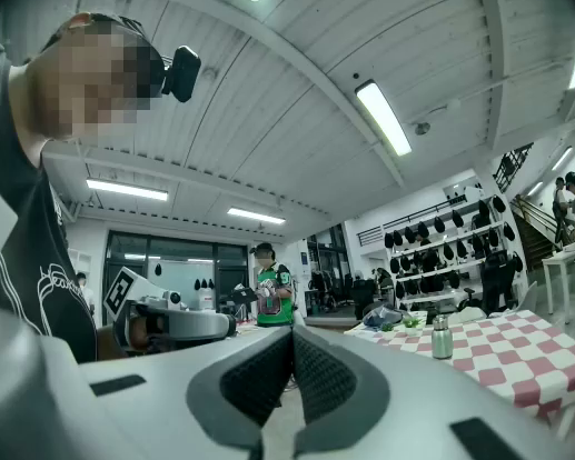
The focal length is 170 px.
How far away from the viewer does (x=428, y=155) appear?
2.233 metres

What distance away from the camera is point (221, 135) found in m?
1.778

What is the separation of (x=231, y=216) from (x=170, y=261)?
72.44 inches

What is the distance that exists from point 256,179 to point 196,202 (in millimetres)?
1328

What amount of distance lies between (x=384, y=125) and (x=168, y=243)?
4626 mm

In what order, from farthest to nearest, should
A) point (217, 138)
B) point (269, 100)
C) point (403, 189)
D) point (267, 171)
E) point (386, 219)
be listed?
point (386, 219) > point (403, 189) > point (267, 171) > point (217, 138) > point (269, 100)

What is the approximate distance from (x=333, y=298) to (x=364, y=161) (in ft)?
15.002

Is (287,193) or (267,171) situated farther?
(287,193)

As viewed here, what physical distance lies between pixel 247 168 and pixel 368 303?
10.575ft

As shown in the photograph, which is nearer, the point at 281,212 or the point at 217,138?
the point at 217,138

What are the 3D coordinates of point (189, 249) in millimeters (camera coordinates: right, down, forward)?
(-2466, 456, 3883)

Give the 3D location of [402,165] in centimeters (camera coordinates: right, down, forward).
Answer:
(196.3, -116.4, 249.6)

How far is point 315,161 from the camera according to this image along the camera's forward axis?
2398 mm

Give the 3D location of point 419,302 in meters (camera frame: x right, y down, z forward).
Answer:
(2.125, 1.131, 2.103)

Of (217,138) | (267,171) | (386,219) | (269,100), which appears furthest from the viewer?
(386,219)

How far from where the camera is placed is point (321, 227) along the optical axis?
4448mm

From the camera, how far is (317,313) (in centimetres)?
473.2

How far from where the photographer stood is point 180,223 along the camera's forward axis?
358.4 cm

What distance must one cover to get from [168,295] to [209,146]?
2.179 metres

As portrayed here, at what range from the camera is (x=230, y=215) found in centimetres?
366.3

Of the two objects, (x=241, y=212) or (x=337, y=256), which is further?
(x=337, y=256)

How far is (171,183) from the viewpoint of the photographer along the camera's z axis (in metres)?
2.365

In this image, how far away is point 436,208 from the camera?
575.9 centimetres
